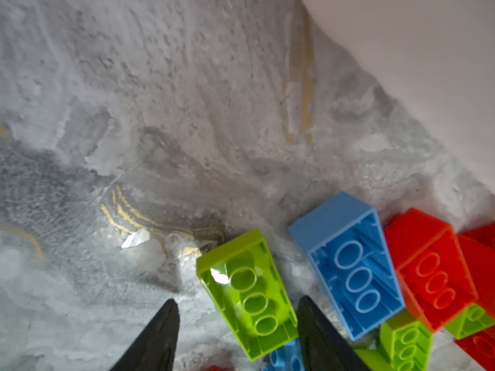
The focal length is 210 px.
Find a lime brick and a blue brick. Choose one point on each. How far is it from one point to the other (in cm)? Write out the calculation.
Lime brick: pixel (248, 289), depth ≈ 9.6 cm
Blue brick: pixel (348, 266), depth ≈ 9.1 cm
Difference in the image plane ≈ 4.5 cm
Depth difference = 9.6 - 9.1 = 0.5 cm
Straight-line distance = √(difference in the image plane² + depth difference²) = √(4.5² + 0.5²) = 4.5 cm
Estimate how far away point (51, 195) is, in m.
0.08
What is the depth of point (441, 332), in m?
0.17
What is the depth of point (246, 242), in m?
0.09
